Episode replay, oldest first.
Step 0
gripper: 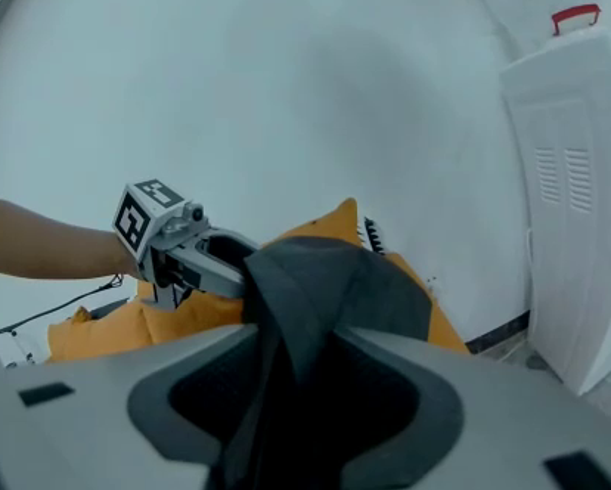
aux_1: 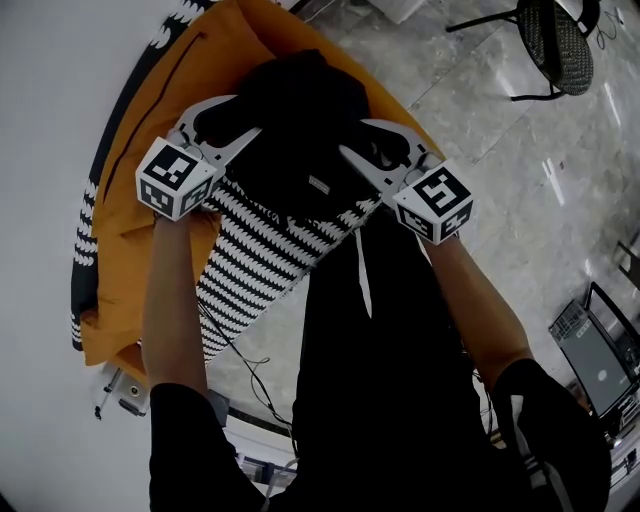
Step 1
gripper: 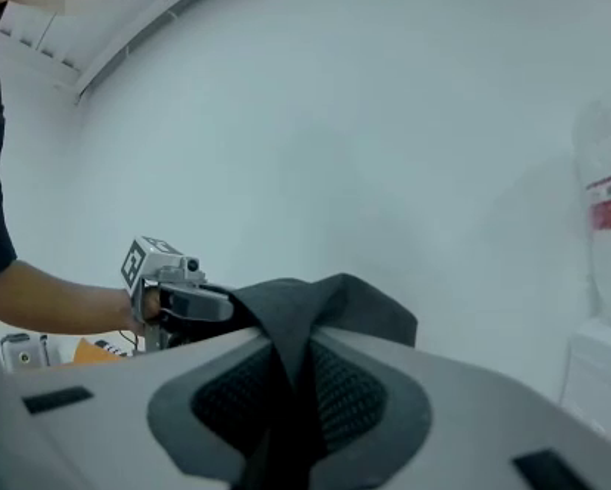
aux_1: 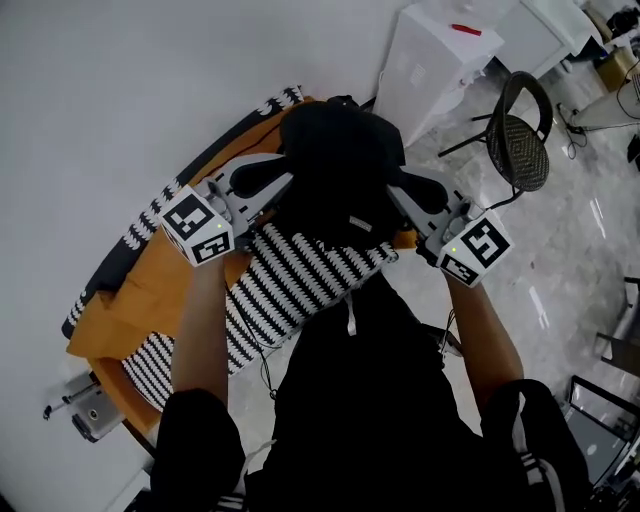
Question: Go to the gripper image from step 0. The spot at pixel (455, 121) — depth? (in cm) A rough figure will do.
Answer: 40 centimeters or so.

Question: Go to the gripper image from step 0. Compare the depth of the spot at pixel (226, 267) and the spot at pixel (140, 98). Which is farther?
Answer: Looks like the spot at pixel (140, 98).

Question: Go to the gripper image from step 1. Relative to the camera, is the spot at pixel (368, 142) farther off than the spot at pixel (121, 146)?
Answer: nope

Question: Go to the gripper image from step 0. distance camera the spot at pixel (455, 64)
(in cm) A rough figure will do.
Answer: Estimated at 35 centimeters.

